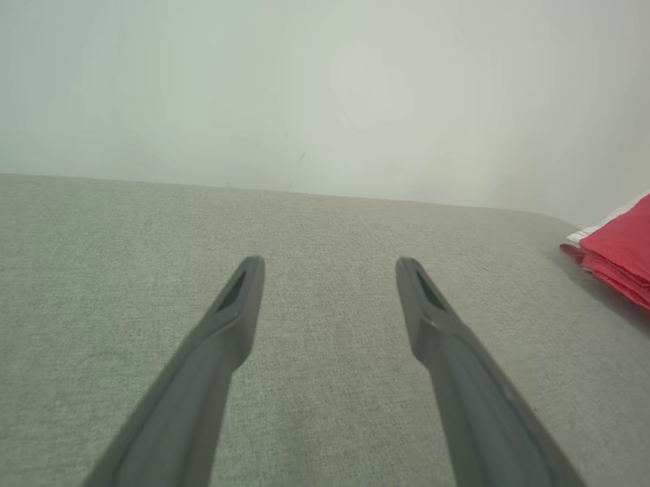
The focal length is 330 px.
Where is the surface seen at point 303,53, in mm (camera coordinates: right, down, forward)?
(-32, -289, 498)

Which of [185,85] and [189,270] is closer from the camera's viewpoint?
[189,270]

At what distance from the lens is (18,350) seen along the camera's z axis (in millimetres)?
156

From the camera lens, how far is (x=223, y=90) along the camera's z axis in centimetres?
49.1

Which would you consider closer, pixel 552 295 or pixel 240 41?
pixel 552 295

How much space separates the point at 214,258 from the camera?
0.252 metres

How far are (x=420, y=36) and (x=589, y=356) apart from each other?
0.515 meters

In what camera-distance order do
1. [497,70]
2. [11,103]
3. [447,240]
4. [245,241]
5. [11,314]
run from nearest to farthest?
[11,314]
[245,241]
[447,240]
[11,103]
[497,70]

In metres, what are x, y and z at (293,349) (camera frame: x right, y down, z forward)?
(-0.019, 0.065, 0.197)

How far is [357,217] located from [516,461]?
338mm

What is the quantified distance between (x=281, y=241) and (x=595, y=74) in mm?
802

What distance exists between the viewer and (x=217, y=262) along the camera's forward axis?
0.249 metres

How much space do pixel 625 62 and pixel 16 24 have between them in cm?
107.7

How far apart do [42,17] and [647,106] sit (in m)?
1.204

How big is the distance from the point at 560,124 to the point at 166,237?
2.746 ft

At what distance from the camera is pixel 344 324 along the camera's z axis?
0.224m

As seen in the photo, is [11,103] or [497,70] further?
[497,70]

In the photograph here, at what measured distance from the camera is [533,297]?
0.311m

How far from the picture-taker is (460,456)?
2.39 inches

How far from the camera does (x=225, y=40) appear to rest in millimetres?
459

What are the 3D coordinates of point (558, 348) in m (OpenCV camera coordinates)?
(0.188, 0.085, 0.256)

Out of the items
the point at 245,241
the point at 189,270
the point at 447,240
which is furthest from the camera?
the point at 447,240

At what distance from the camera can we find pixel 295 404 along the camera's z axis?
169 millimetres
